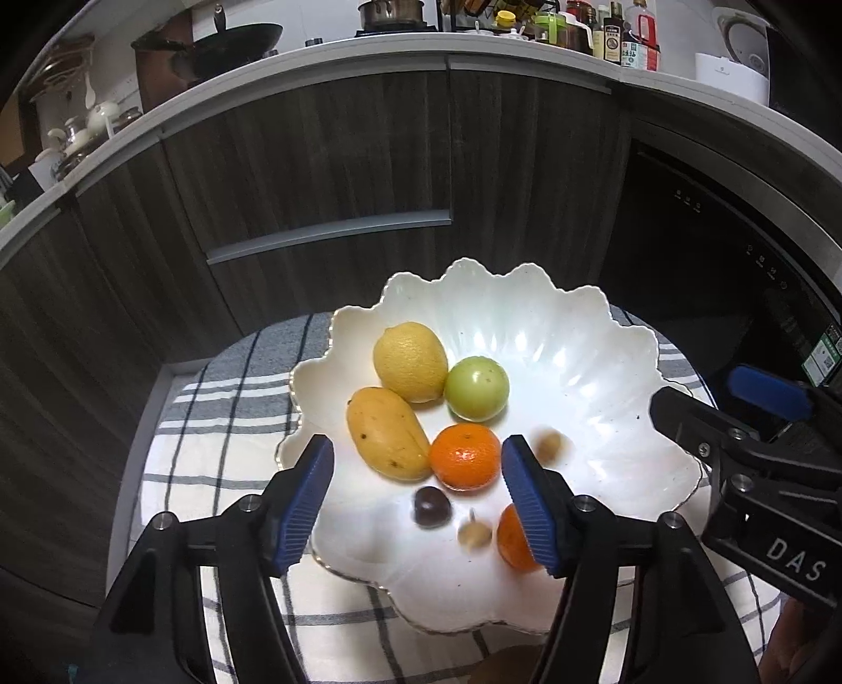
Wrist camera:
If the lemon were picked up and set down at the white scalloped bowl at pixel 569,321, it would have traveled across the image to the right.
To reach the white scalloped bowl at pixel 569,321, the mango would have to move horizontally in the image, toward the right.
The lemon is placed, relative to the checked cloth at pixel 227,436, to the right in this shot.
